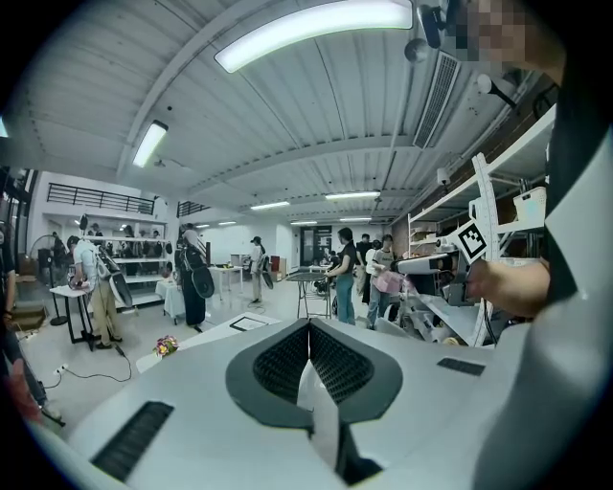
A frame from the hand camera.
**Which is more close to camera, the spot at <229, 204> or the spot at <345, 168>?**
the spot at <345, 168>

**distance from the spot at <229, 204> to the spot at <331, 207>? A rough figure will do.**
358 cm

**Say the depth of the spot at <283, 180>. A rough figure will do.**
323 cm

